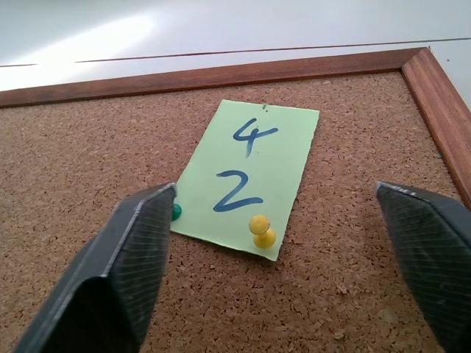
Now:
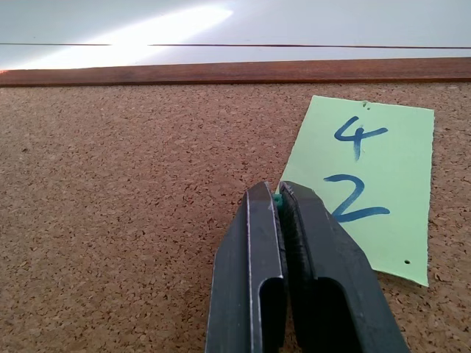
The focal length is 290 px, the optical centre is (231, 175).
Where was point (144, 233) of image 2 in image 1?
[57, 238]
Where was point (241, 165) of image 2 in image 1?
[145, 167]
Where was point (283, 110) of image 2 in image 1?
[186, 115]
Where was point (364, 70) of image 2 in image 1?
[257, 73]
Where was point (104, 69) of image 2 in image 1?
[24, 90]
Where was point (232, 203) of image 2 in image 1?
hidden
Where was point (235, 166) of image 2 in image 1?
[140, 169]
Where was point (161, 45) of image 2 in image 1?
[87, 62]
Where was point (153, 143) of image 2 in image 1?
[69, 157]
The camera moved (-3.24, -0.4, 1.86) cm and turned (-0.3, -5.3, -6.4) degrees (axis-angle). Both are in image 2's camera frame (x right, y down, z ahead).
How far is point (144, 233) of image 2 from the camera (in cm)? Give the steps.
Match in image 1: (57, 238)
Lens distortion: small
Without the rotation = (57, 238) rotated by (0.3, 5.3, 6.4) degrees = (86, 216)
Shift in x = 86 - 144 = -58 px
Pixels from centre = 86 - 231 = -145 px
Depth = (focal length · move right - pixels from centre · move ahead) / shift = (290 · (-3.24) - (-145) · 1.86) / (-58) = (-939.6 - (-269.7)) / (-58) = -669.9 / (-58) = 11.5 cm
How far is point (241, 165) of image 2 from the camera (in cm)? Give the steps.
Match in image 1: (145, 167)
Lens distortion: small
Without the rotation = (145, 167) rotated by (0.3, 5.3, 6.4) degrees = (175, 158)
Shift in x = 175 - 241 = -66 px
Pixels from centre = 175 - 231 = -56 px
Depth = (focal length · move right - pixels from centre · move ahead) / shift = (290 · (-3.24) - (-56) · 1.86) / (-66) = (-939.6 - (-104.16)) / (-66) = -835.44 / (-66) = 12.7 cm
